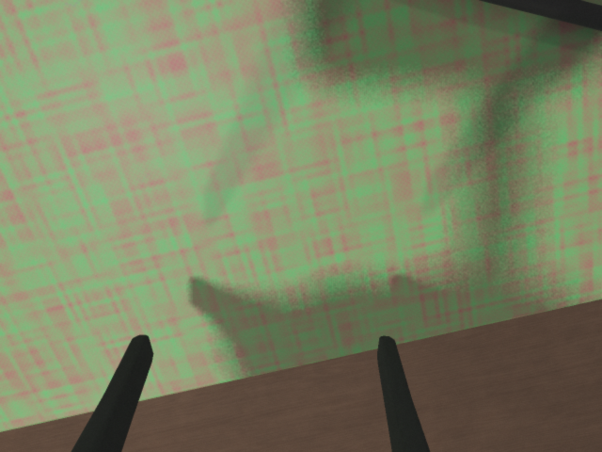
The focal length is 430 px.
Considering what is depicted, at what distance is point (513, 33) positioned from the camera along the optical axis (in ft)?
0.363

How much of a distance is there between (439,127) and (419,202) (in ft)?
0.071

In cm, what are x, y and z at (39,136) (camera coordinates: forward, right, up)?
(11.5, -7.0, 2.4)

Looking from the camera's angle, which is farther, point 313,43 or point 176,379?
point 176,379

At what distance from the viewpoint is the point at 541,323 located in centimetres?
90.6

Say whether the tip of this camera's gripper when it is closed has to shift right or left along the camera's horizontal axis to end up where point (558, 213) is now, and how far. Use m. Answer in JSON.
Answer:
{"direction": "right", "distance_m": 0.085}

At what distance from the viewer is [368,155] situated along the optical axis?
120 mm

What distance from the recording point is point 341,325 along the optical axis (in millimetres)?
139

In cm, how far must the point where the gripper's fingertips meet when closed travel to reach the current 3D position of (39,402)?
9.1

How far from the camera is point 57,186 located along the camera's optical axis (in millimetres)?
120

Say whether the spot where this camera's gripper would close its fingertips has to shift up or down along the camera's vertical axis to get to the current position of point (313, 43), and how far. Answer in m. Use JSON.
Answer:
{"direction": "up", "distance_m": 0.076}

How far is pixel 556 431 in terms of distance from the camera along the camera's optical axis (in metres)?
1.012

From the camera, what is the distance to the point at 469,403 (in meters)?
0.973

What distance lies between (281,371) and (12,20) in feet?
2.938

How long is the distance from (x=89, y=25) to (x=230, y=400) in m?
0.950

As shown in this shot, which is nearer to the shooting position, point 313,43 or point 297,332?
point 313,43

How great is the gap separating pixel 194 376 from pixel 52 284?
0.053 metres

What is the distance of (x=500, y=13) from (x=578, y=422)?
118.7 centimetres

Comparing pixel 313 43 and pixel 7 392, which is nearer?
pixel 313 43

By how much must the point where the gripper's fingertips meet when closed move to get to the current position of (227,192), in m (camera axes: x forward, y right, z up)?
(0.013, -0.012, 0.040)

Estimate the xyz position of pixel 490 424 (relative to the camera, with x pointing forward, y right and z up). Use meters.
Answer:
(0.997, 0.436, -0.455)

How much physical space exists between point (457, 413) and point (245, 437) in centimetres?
48.3

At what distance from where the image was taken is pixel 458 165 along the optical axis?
122mm

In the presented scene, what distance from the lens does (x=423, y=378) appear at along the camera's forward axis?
3.099ft

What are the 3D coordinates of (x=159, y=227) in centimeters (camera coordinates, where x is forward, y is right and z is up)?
(12.5, -4.1, 0.0)
